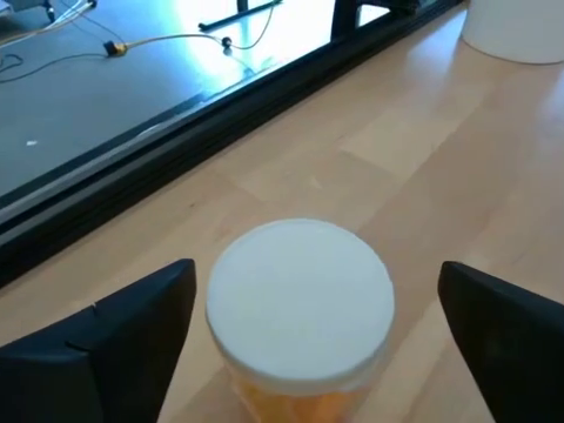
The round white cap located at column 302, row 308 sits 2.1cm from the gripper's fingertips.
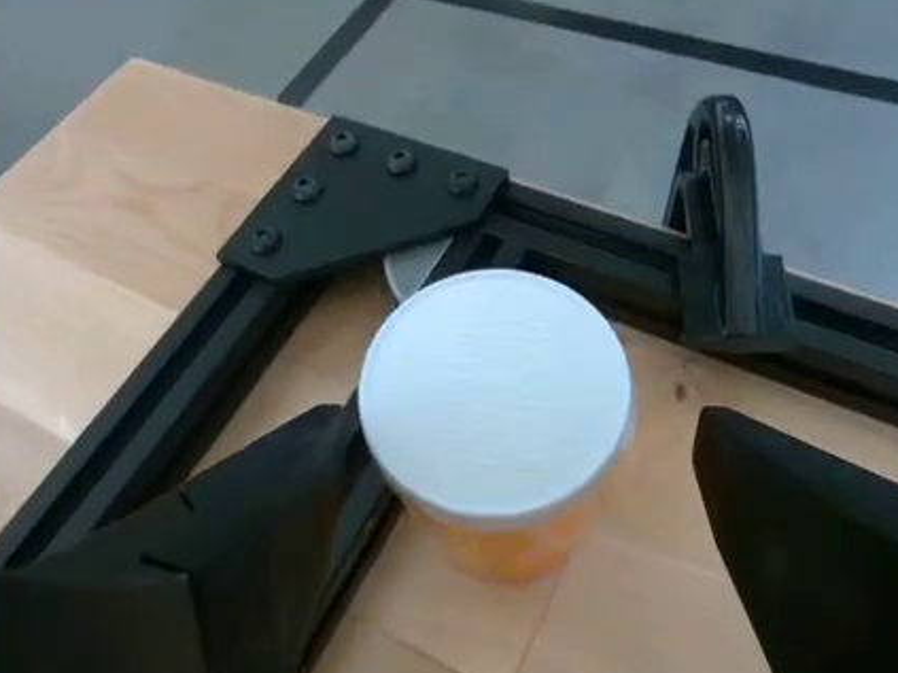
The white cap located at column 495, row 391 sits 1.1cm from the gripper's fingertips.
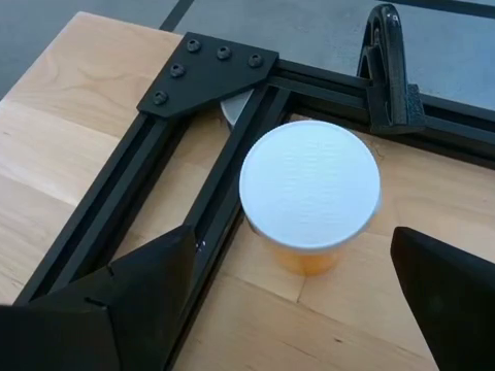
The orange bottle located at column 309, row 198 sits 1.7cm from the gripper's fingertips.
